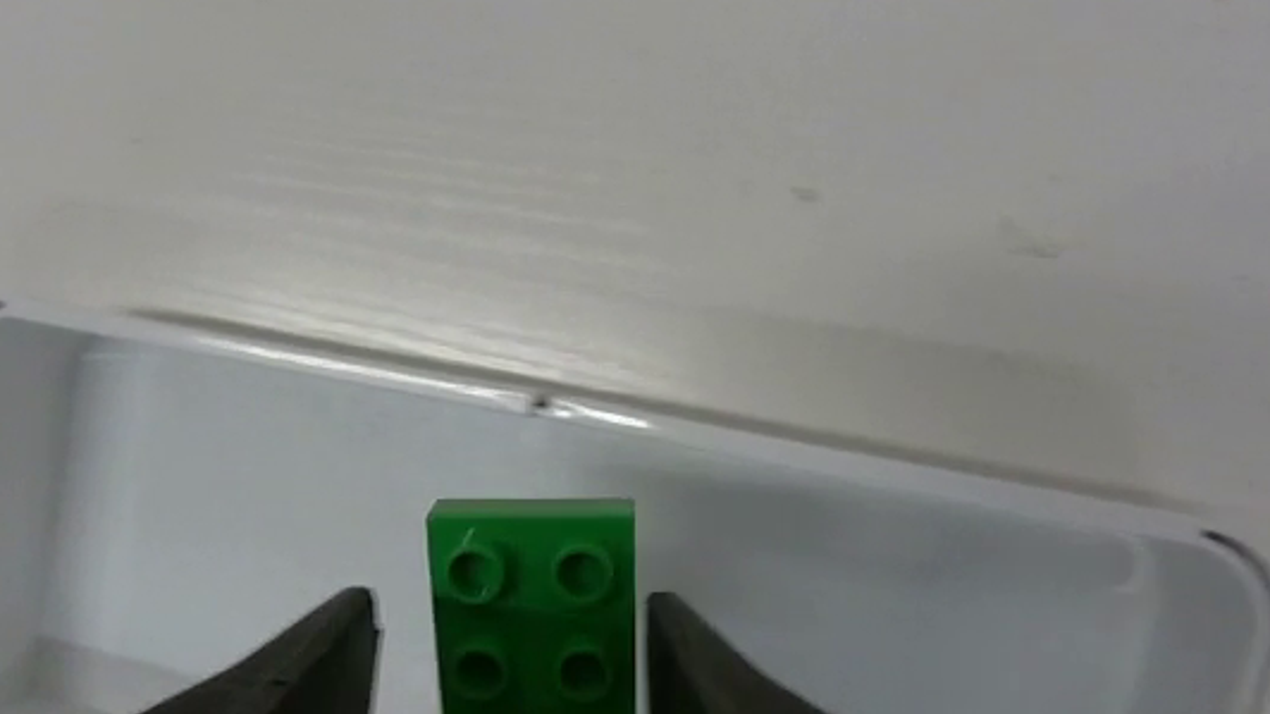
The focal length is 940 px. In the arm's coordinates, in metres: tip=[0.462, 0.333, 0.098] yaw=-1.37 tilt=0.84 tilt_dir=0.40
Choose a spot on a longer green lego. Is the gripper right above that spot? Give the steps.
Longer green lego: pixel (531, 571)
Where the gripper would land: (507, 612)
Error right in the picture ≈ 0.005 m
Error up in the picture ≈ 0.007 m
Picture right, in the arm's axes = (cos(yaw), sin(yaw)) = (cos(-1.37), sin(-1.37)) = (0.199, -0.980)
Picture up, in the arm's axes = (-sin(yaw), cos(yaw)) = (0.980, 0.199)
Move = error right * picture right + error up * picture up = 0.005 * (0.199, -0.980) + 0.007 * (0.980, 0.199) = (0.008, -0.004) m
Target = tip + move = (0.462, 0.333) + (0.008, -0.004) = (0.470, 0.329) m
Length of the move = sqrt(0.008^2 + (-0.004)^2) = 0.009 m
Lined up (within 0.02 m)? 0.009 < 0.02, so yes
